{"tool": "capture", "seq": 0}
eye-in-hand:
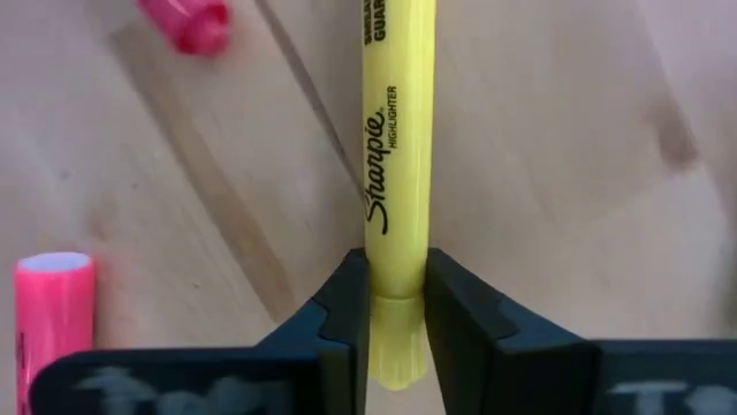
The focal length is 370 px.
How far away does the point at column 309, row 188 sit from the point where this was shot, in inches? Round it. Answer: 4in
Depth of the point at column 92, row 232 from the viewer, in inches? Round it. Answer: 5in
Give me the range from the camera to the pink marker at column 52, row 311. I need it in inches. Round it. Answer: 4in
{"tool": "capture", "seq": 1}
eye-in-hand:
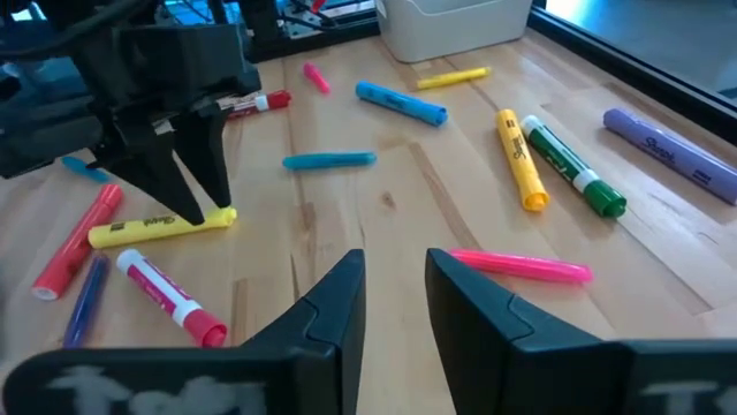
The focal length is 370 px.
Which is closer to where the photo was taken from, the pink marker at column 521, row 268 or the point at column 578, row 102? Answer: the pink marker at column 521, row 268
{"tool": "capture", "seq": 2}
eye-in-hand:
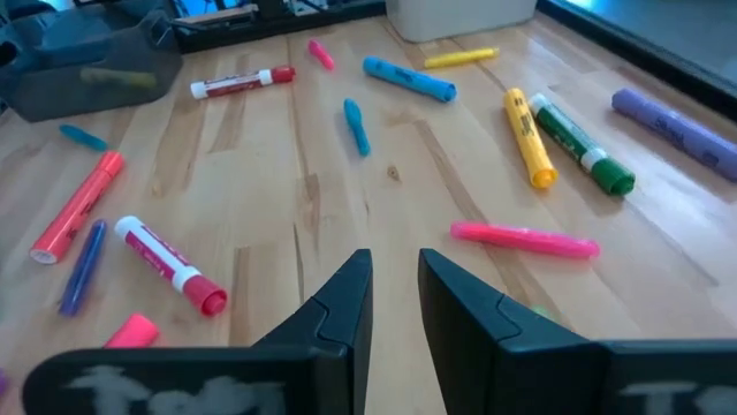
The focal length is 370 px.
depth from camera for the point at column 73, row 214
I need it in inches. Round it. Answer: 12in
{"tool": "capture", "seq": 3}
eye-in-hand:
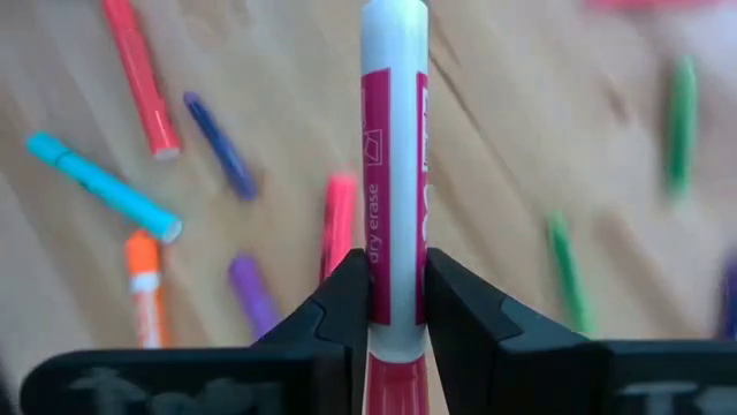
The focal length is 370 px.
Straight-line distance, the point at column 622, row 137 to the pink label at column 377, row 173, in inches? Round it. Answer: 9in
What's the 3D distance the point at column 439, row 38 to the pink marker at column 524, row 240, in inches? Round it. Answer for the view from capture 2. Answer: 13in
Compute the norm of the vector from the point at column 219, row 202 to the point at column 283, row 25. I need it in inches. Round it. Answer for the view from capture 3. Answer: 5in
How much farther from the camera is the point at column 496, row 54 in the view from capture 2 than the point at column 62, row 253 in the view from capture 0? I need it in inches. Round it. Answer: 12in
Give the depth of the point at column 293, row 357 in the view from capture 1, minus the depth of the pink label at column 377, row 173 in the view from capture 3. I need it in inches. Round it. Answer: -2in
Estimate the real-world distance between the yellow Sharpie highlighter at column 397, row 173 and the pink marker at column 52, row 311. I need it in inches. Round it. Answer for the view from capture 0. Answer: 4in
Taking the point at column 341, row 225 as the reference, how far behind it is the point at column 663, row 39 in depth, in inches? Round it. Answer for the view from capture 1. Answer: 73in
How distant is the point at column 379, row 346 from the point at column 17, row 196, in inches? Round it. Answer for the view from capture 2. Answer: 15in
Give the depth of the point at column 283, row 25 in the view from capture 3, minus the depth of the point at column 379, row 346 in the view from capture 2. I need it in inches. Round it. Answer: 2in
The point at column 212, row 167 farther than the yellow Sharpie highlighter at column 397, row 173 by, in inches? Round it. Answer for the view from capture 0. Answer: 1in
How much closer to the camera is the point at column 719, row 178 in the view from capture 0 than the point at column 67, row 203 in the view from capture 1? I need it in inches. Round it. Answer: 11in
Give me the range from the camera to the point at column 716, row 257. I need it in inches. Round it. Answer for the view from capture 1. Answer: 9in
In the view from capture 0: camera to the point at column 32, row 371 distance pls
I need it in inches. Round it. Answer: 4in
